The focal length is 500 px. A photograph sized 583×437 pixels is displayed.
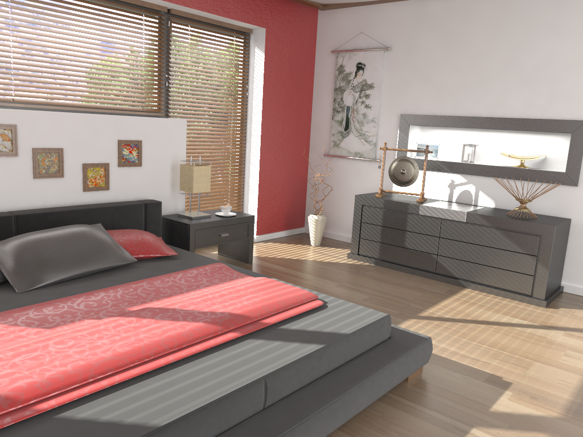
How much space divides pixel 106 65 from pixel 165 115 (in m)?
0.67

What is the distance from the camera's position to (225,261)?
4411 millimetres

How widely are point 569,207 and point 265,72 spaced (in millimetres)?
2954

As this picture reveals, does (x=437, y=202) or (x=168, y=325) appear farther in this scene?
(x=437, y=202)

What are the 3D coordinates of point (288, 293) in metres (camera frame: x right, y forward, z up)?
(-0.01, 2.56, -0.38)

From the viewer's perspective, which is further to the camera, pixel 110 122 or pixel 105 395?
pixel 110 122

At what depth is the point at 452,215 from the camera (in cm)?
408

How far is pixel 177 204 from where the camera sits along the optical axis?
4.25 m

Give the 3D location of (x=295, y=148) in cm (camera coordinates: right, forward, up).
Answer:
(4, 546, 76)

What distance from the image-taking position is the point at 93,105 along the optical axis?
3.84 m

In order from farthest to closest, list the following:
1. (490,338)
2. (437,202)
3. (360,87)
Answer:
(360,87) → (437,202) → (490,338)

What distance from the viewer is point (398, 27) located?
4.81 m

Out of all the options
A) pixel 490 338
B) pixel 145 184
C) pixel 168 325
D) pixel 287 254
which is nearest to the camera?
pixel 168 325

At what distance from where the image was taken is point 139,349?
185cm

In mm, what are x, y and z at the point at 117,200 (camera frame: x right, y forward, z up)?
(-1312, 3809, 140)

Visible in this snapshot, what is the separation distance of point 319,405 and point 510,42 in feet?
11.8

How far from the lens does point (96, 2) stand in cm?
379

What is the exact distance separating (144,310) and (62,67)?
2.27 m

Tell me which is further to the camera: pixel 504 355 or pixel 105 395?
pixel 504 355

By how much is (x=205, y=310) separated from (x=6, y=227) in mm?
1591

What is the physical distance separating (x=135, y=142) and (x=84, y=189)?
0.53 m

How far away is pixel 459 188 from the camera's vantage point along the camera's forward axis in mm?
4597

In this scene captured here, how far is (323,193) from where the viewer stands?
5.11m
